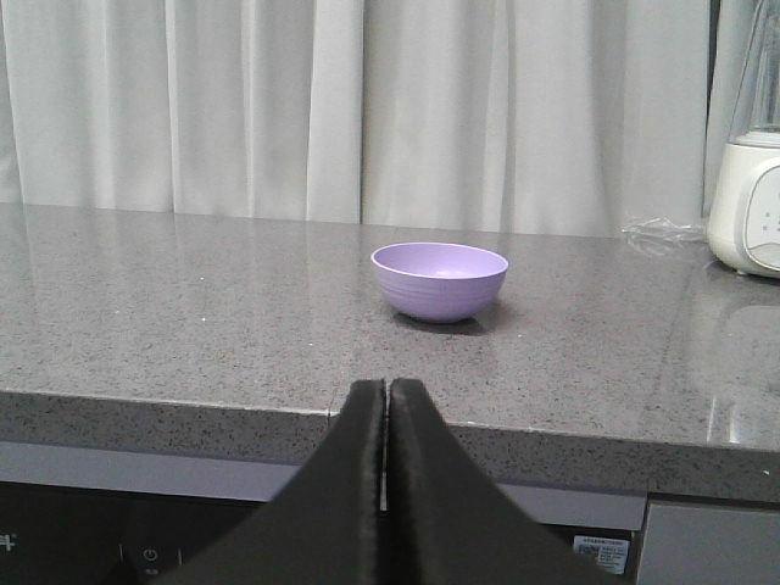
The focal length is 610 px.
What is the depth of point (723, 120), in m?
0.928
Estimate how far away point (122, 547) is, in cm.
48.0
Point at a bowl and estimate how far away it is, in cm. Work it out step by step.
Pixel: (439, 280)
Opposite edges: (379, 282), (502, 282)
Span in the image = 502 − 379 = 123 px
Physical span ≈ 11.4 cm
Distance = focal length × physical span ÷ span in the image = 610 × 11.4 ÷ 123 = 56.5 cm
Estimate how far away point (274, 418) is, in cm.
41.8
